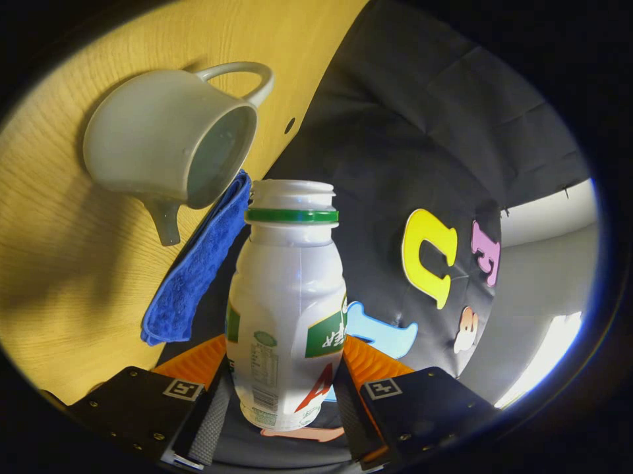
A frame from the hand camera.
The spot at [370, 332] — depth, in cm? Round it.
It's roughly 49 cm from the lens.
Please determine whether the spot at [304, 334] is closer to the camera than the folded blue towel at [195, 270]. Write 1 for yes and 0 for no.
1
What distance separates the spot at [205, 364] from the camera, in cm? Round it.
The spot at [205, 364] sits about 8 cm away.
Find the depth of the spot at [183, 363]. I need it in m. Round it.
Depth: 0.07 m.
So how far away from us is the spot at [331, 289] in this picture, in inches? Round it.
The depth is 3 in.
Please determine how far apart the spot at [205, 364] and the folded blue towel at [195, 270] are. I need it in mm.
roughly 234 mm
